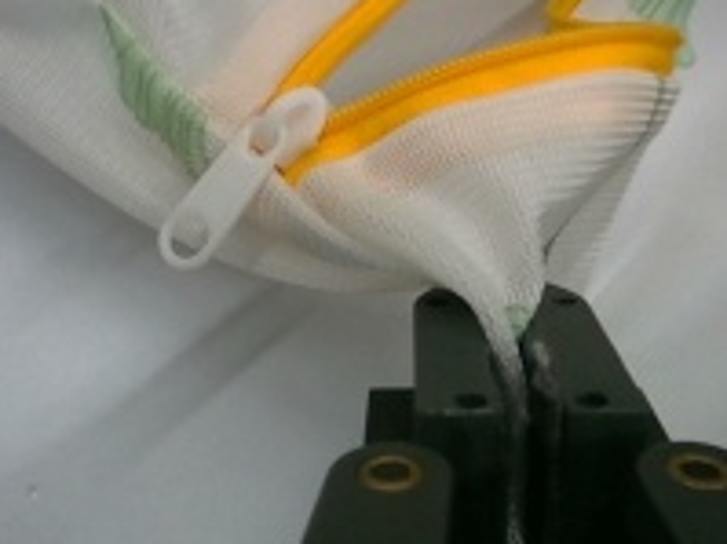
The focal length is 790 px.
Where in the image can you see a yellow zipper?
[480,63]

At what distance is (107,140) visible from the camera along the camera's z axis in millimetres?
98

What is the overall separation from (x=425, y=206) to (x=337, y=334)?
2.4 centimetres

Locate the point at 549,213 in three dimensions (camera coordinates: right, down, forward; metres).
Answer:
(0.026, -0.008, 0.108)

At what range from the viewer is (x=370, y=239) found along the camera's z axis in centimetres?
9.7

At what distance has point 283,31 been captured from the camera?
14.2 cm

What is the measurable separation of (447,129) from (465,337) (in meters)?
0.028

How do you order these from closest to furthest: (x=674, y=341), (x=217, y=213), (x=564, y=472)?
(x=564, y=472)
(x=217, y=213)
(x=674, y=341)

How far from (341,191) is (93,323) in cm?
4.6

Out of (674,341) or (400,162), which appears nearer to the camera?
(400,162)

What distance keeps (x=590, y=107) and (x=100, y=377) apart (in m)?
0.078

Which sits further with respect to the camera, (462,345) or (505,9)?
(505,9)

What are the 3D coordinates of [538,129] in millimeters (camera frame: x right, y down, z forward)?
(23, -19, 104)

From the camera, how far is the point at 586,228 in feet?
0.408

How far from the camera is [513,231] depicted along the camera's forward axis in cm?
9.9

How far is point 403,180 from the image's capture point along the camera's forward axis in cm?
10.0

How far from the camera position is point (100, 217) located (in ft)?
0.410

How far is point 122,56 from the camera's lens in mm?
98
